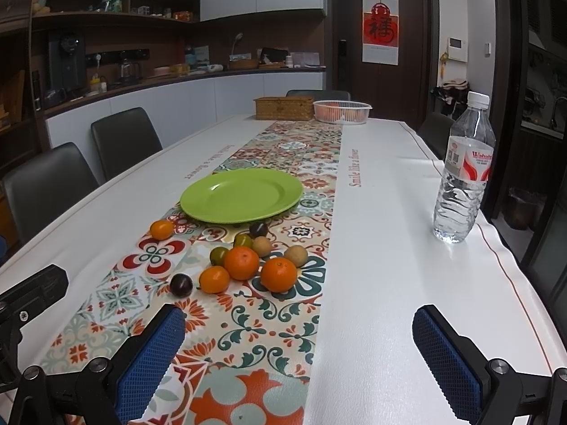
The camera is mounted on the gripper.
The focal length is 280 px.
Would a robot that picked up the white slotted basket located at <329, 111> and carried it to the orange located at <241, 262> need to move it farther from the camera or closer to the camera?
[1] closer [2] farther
1

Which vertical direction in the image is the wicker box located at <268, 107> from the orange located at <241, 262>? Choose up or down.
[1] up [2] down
1

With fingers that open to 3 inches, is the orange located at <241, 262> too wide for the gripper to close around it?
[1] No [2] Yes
1

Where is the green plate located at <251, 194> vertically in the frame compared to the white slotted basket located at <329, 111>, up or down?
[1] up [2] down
2

